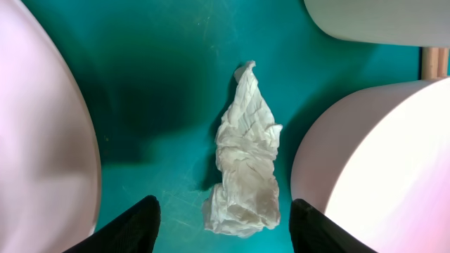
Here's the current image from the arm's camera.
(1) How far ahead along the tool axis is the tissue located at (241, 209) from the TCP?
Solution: about 0.4 inches
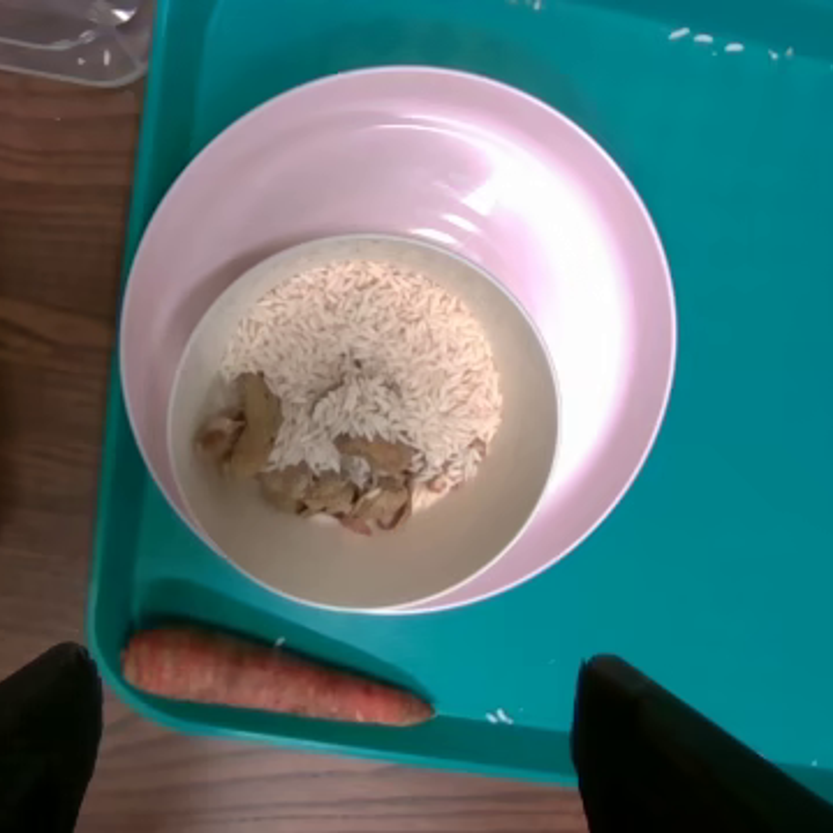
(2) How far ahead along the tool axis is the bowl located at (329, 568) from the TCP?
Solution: about 5.5 inches
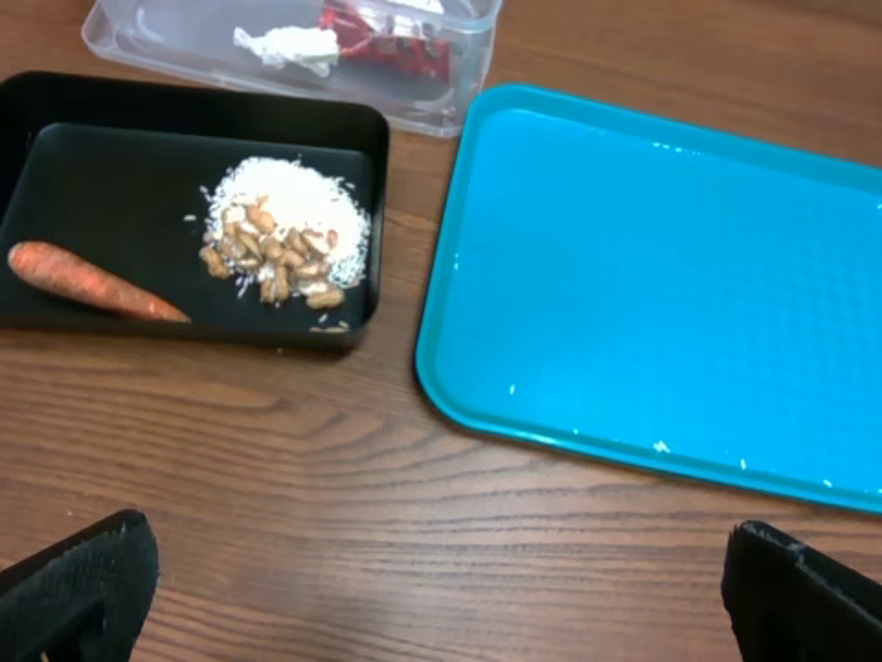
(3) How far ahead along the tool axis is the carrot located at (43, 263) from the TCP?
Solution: about 10.2 inches
